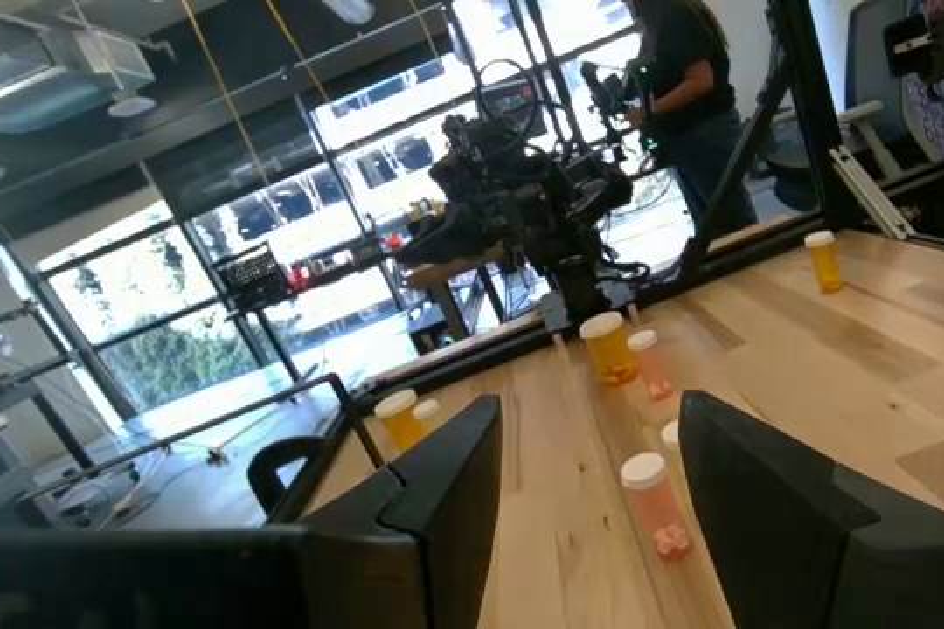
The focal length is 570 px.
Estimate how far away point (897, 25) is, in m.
0.655
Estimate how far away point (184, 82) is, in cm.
363.1
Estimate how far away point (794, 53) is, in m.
0.686
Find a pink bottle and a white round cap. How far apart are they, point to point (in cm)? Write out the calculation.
Pink bottle: at (645, 481), depth ~ 32.3 cm
White round cap: at (607, 322), depth ~ 57.8 cm
Offset in the image plane ~ 9.0 cm
Depth offset = 57.8 - 32.3 = 25.5 cm
Total distance = sqrt(offset in the image plane**2 + depth offset**2) = sqrt(9.0**2 + 25.5**2) = 27.0 cm
